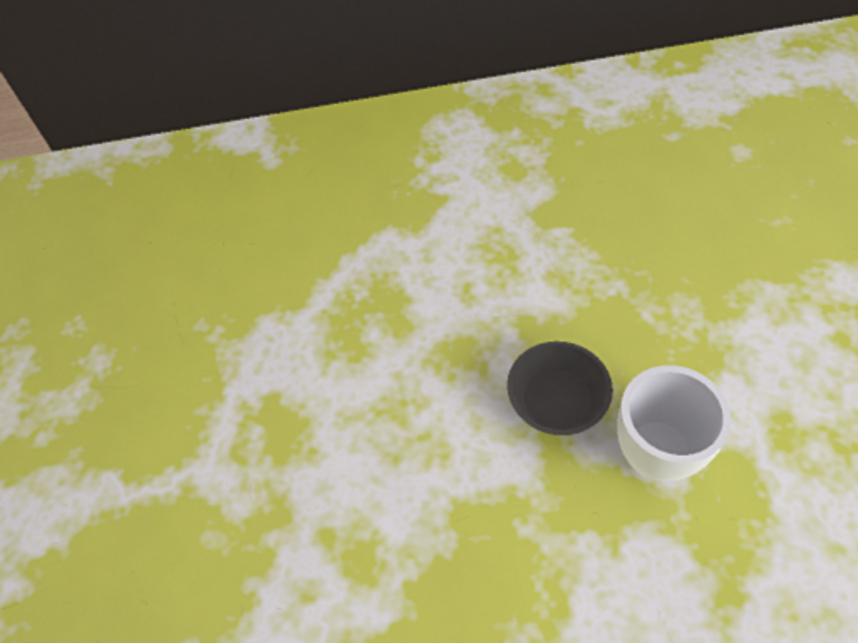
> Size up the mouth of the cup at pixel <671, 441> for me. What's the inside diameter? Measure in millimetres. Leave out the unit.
49
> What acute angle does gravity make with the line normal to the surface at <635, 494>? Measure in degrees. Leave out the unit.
0
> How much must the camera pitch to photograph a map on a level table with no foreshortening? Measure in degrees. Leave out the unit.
32
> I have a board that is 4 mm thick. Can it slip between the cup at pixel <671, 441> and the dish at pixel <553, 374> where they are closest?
yep
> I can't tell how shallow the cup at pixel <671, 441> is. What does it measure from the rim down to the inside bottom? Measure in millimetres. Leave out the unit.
47
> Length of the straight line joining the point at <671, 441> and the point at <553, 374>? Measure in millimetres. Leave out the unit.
79
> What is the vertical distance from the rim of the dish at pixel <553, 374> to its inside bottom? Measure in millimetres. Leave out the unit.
16
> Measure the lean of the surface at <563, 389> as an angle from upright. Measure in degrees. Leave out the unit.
90
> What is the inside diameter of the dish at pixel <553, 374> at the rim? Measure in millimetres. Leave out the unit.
56
